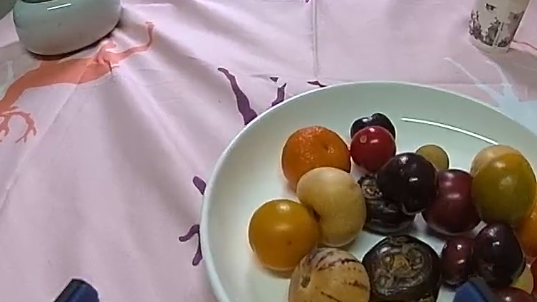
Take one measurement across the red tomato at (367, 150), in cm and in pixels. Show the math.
Real span ≈ 3.0 cm
Edge pixels: (355, 163), (387, 131)
Span in the image = √((387 - 355)² + (163 - 131)²) = 45 px
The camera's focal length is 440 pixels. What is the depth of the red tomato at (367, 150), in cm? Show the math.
Distance from the camera = focal length × real span / span in the image = 440 × 3.0 / 45 = 29.3 cm
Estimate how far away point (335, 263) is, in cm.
19.9
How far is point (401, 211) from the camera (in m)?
0.25
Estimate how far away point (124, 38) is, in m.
0.48
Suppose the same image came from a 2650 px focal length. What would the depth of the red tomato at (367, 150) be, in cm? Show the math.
Distance from the camera = focal length × real span / span in the image = 2650 × 3.0 / 45 = 176.7 cm
